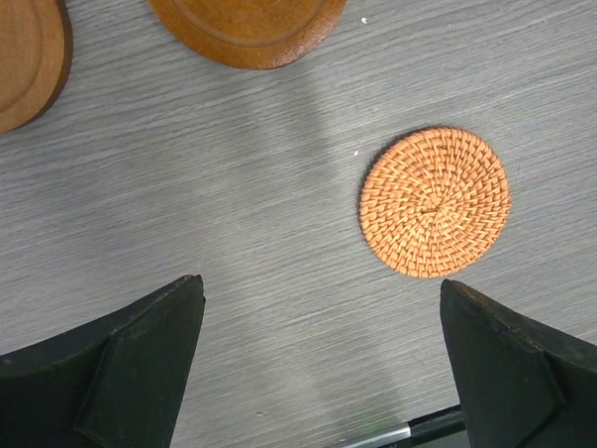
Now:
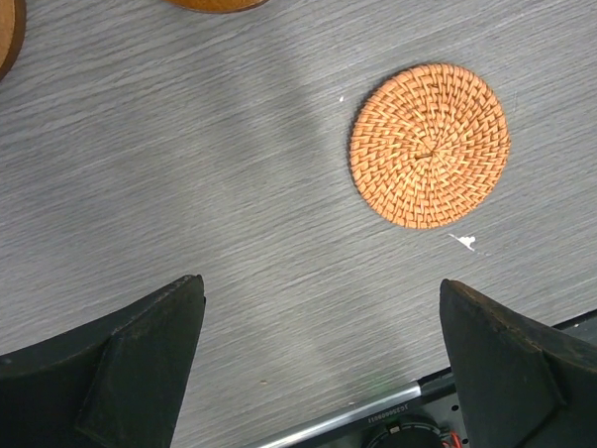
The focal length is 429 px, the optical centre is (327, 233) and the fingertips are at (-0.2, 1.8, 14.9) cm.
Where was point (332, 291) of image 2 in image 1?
[332, 331]
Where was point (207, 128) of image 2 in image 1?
[228, 171]
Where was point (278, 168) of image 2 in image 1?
[291, 213]
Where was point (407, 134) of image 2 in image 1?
[415, 190]
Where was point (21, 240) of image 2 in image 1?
[41, 263]
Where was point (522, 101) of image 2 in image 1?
[524, 166]
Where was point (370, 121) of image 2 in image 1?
[381, 176]
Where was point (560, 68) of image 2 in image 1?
[561, 139]
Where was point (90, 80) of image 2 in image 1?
[124, 121]
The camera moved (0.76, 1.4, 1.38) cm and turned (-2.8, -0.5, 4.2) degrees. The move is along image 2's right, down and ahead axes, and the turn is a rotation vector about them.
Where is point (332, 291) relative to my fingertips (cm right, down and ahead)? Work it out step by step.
Match in image 1: (332, 331)
Lens distortion: small
Corrected for the turn = (332, 331) rotated by (2.8, 0.5, -4.2) degrees = (342, 308)
Parallax in y = 308 - 291 = 17 px
Pixels from centre = 308 - 233 = 75 px
Depth = (focal length * move down - pixels from centre * move ahead) / parallax = (429 * 1.4 - 75 * 1.38) / 17 = (600.6 - 103.5) / 17 = 497.1 / 17 = 29.2 cm
Right of the camera = (x - centre x) * depth / focal length = (332 - 327) * 29.2 / 429 = 0.3 cm
Down from the camera = (y - centre y) * depth / focal length = (291 - 233) * 29.2 / 429 = 3.9 cm
From the fingertips = (right, down, depth) - fingertips = (0.3, 3.9, 29.2) - (-0.2, 1.8, 14.9) = (0.5, 2.1, 14.3) cm
Would closing now pinch that exact spot? no
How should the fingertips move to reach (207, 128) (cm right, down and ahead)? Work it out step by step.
Match in image 1: (228, 171)
Lens distortion: small
Corrected for the turn = (228, 171) rotated by (2.8, 0.5, -4.2) degrees = (226, 157)
Parallax in y = 157 - 128 = 29 px
Pixels from centre = 157 - 233 = -76 px
Depth = (focal length * move down - pixels from centre * move ahead) / parallax = (429 * 1.4 - (-76) * 1.38) / 29 = (600.6 - (-104.88)) / 29 = 705.48 / 29 = 24.3 cm
Right of the camera = (x - centre x) * depth / focal length = (207 - 327) * 24.3 / 429 = -6.8 cm
Down from the camera = (y - centre y) * depth / focal length = (128 - 233) * 24.3 / 429 = -5.9 cm
From the fingertips = (right, down, depth) - fingertips = (-6.8, -5.9, 24.3) - (-0.2, 1.8, 14.9) = (-6.6, -7.7, 9.4) cm
Would closing now pinch that exact spot? no
